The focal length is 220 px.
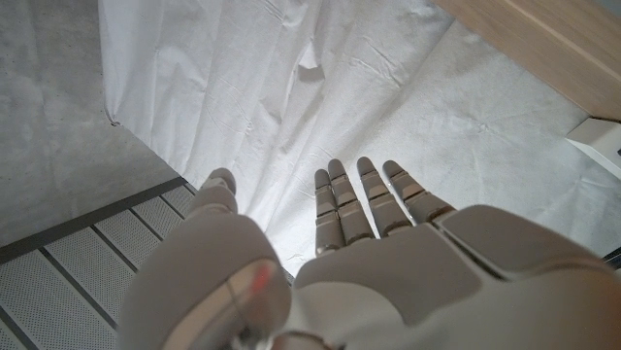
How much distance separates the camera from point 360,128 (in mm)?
591

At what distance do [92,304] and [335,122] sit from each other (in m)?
1.452

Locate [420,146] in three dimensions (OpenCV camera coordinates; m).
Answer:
(0.289, -0.081, 0.547)

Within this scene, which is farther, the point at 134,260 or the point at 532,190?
the point at 134,260

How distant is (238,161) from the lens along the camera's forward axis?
2.585 ft

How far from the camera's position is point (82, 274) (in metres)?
1.148

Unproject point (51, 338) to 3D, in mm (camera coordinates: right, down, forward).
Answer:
(-1156, 655, 981)

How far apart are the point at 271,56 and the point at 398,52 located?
0.342m

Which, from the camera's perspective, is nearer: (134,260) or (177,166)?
(177,166)

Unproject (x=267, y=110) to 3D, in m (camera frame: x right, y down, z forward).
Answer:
(-0.125, -0.207, 0.685)

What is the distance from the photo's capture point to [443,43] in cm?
46.5

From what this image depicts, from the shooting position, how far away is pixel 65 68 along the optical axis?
0.829 m

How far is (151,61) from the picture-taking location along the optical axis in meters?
0.788

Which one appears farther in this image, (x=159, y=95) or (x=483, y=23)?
(x=159, y=95)

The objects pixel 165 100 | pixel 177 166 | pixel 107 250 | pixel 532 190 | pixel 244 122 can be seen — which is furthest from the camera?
pixel 107 250

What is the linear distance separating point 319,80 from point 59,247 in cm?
162.6

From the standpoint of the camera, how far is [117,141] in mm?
1156

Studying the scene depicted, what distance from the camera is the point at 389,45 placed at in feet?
1.689

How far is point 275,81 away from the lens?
0.645m

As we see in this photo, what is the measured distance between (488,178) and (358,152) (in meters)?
0.310

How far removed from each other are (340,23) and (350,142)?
0.268 meters

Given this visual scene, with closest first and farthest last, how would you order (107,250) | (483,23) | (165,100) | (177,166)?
1. (483,23)
2. (165,100)
3. (177,166)
4. (107,250)

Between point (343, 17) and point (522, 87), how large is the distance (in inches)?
15.88
